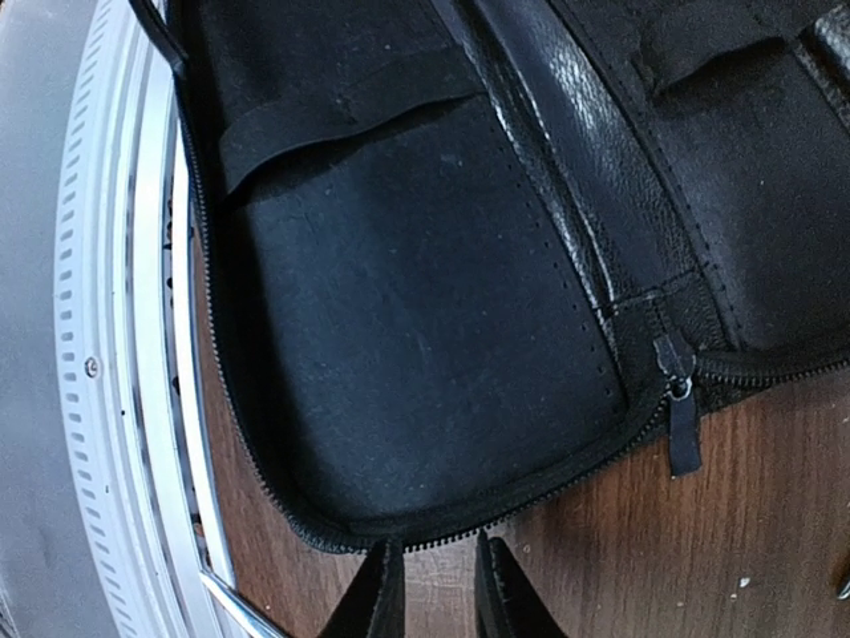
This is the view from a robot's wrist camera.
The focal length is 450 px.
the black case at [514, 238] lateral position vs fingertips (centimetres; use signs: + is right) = +1.8
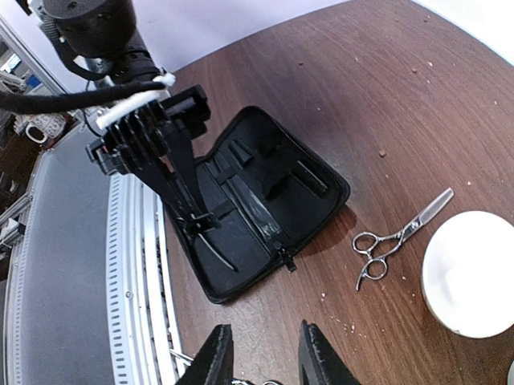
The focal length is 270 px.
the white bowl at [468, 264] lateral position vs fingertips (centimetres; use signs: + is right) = +21.8
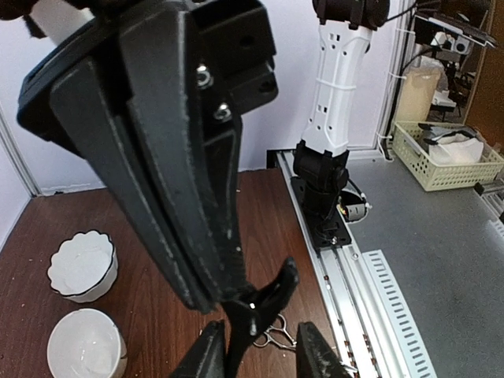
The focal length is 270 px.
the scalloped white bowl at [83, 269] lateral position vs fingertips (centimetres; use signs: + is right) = -31.9
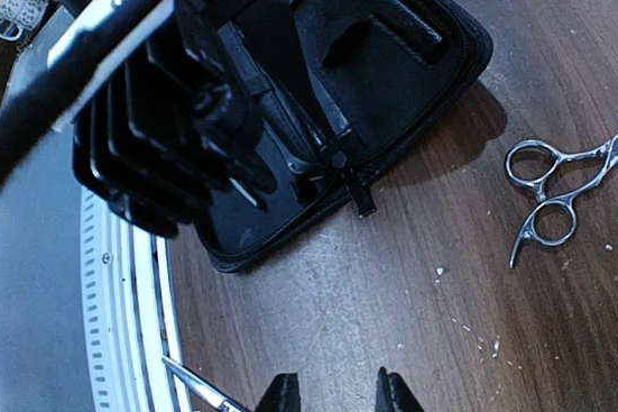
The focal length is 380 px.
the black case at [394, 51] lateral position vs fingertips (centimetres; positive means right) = +3.3
